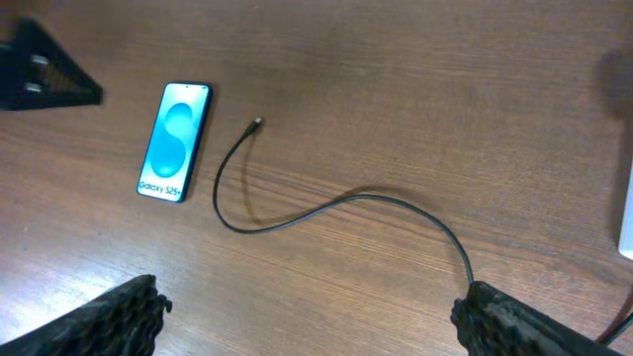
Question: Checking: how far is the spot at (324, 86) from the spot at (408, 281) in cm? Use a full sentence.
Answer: The actual distance between the spot at (324, 86) and the spot at (408, 281) is close to 23.8 cm.

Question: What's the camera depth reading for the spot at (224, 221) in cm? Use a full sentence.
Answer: Looking through the camera, the spot at (224, 221) is about 37.1 cm away.

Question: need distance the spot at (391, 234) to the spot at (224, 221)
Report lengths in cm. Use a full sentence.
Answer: The direct distance between the spot at (391, 234) and the spot at (224, 221) works out to 18.8 cm.

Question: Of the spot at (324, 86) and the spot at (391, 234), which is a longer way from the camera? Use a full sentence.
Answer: Checking the spot at (324, 86) against the spot at (391, 234), the farther from the camera turns out to be the spot at (324, 86).

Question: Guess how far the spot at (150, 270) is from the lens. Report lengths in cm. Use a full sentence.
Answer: The estimated depth of the spot at (150, 270) from the camera is 40.1 cm.

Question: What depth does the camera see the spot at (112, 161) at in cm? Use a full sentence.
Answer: The z-distance from the camera to the spot at (112, 161) is 45.5 cm.

